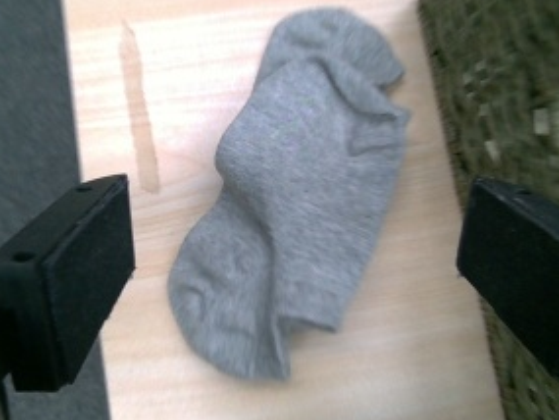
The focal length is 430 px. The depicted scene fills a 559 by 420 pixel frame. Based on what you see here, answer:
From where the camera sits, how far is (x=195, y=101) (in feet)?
0.68

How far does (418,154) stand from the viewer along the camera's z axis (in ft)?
0.70

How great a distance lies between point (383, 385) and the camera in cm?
19.7

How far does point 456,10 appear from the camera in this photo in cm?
18.6

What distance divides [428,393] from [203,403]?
0.10 metres

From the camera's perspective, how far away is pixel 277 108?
20.9 cm

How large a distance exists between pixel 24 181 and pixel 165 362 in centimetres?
78.3

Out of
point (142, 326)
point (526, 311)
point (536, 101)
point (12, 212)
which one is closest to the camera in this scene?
point (526, 311)

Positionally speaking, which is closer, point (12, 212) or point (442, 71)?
point (442, 71)

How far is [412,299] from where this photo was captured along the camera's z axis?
203mm

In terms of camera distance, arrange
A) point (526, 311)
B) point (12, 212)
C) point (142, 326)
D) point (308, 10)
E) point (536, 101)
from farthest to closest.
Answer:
point (12, 212)
point (308, 10)
point (142, 326)
point (536, 101)
point (526, 311)

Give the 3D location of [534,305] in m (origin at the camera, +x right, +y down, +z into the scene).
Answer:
(0.047, 0.017, 0.080)

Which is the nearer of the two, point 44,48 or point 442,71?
point 442,71

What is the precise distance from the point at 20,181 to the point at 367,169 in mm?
825

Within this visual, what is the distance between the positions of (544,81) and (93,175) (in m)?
0.19

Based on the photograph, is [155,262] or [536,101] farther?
[155,262]

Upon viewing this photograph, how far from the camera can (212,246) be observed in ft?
0.66

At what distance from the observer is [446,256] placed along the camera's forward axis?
207 mm

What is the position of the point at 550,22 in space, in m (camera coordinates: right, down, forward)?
(0.086, -0.060, 0.136)

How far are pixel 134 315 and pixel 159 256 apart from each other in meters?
0.03

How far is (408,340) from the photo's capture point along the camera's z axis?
0.20m

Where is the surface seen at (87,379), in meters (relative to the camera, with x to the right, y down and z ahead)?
(-0.362, 0.319, 0.791)
